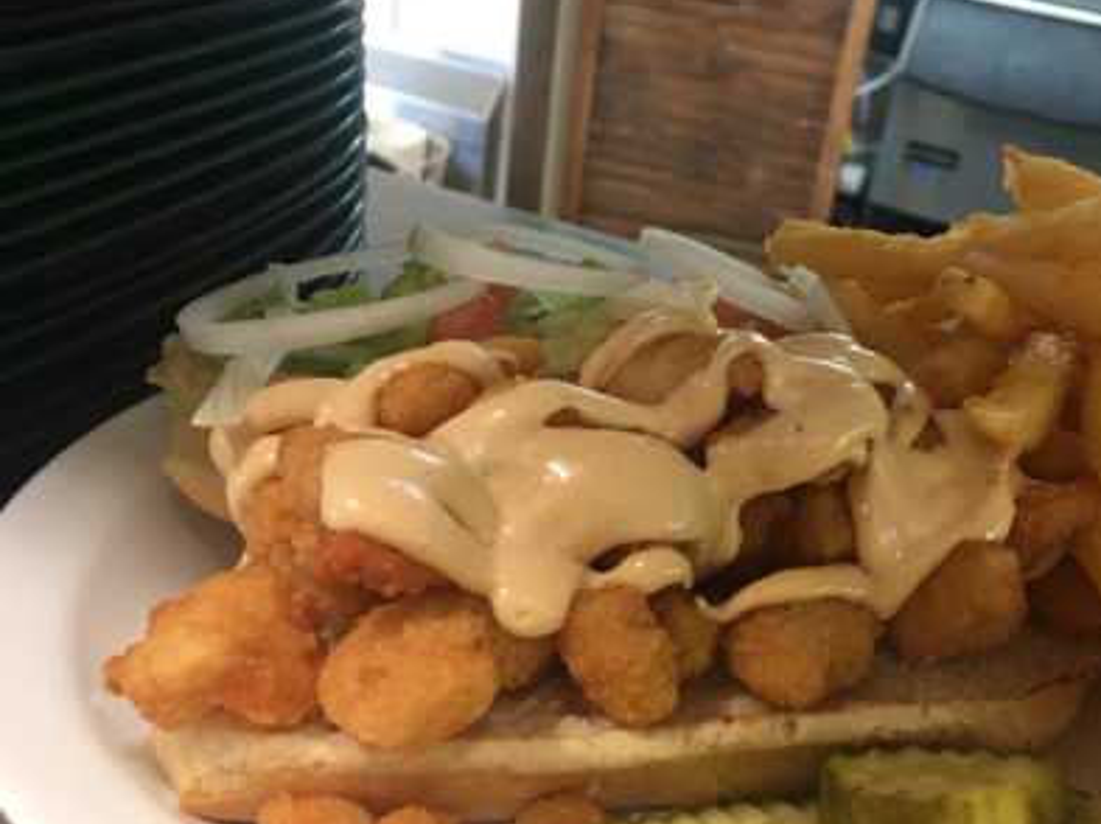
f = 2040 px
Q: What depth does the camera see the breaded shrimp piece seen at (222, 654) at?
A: 12.3 in
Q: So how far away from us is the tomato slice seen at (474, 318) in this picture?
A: 15.5 in
